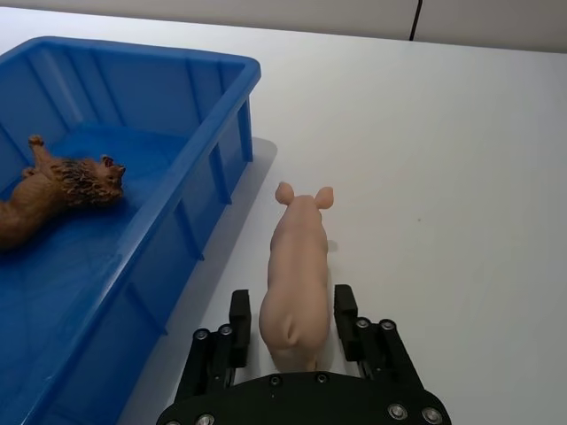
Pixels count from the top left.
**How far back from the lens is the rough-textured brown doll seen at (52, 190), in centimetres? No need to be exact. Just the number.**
21

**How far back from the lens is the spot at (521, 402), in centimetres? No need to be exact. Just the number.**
16

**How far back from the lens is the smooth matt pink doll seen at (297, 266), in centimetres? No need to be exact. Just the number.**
16

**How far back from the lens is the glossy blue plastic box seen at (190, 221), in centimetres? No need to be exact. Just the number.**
19

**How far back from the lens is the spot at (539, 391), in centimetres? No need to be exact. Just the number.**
16

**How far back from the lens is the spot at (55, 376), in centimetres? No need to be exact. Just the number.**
10

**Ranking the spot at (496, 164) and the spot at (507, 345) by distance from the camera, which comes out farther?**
spot at (496, 164)

